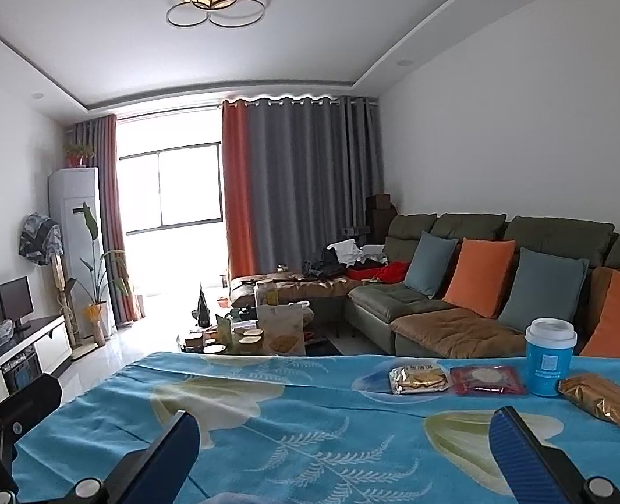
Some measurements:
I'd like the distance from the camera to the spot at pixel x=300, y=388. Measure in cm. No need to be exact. 37
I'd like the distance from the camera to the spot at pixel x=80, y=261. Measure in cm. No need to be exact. 284
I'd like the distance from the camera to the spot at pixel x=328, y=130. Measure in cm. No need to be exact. 378
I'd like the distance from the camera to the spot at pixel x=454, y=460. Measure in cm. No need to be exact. 22
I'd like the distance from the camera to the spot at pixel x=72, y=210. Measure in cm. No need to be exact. 283
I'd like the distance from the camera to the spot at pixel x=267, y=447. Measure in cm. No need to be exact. 27
